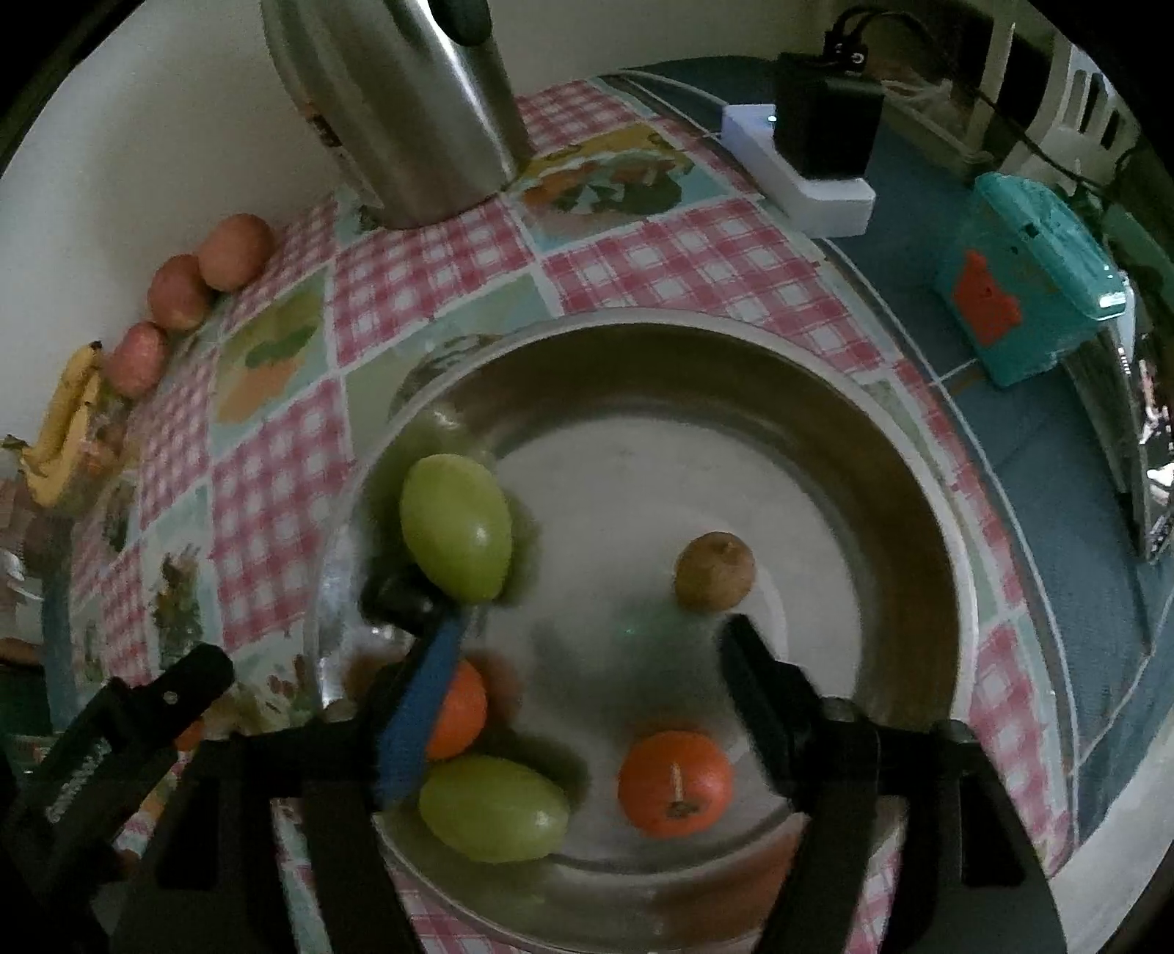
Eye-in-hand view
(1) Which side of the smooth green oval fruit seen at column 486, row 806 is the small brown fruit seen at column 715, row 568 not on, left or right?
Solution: left
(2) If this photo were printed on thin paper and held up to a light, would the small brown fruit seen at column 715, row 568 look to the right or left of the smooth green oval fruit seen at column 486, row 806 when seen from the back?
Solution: left
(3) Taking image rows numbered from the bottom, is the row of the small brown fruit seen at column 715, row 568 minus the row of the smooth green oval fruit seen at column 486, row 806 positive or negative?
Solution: positive
